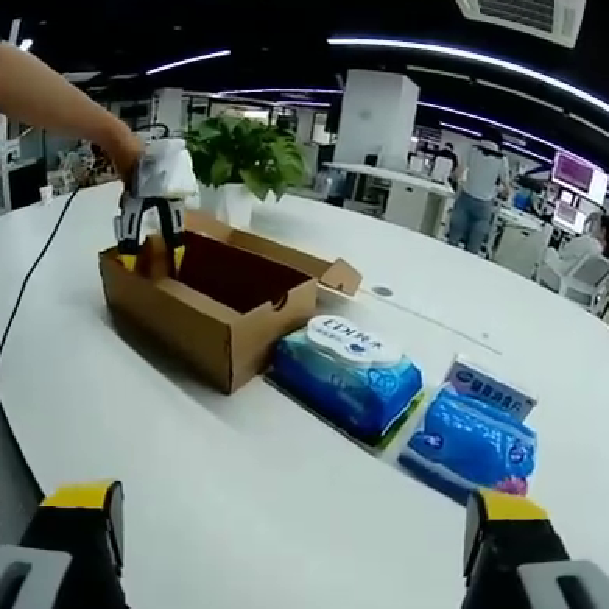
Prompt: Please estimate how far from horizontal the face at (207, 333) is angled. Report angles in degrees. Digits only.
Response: 89

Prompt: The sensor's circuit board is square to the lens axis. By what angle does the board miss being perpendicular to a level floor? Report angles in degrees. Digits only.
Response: 29

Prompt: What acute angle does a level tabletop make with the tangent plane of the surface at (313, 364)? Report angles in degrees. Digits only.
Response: 72

